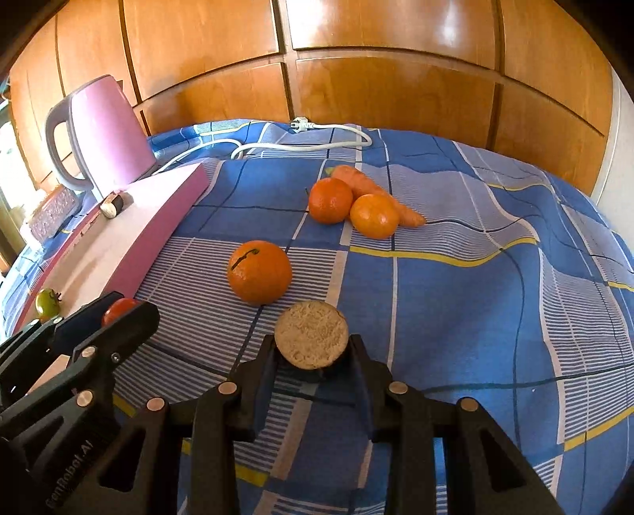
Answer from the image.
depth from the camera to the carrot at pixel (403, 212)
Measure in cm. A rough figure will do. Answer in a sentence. The carrot at pixel (403, 212) has a depth from the camera of 18 cm.
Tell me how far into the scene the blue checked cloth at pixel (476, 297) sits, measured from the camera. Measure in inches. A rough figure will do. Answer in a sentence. The blue checked cloth at pixel (476, 297) appears at a camera distance of 5 in.
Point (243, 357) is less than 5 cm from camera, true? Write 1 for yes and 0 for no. 0
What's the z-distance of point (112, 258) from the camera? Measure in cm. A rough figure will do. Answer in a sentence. The distance between the lens and point (112, 258) is 19 cm.
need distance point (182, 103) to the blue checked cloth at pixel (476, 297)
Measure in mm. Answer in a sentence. The estimated distance from the blue checked cloth at pixel (476, 297) to point (182, 103) is 603 mm.
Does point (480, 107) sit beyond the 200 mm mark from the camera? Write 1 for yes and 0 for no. 1
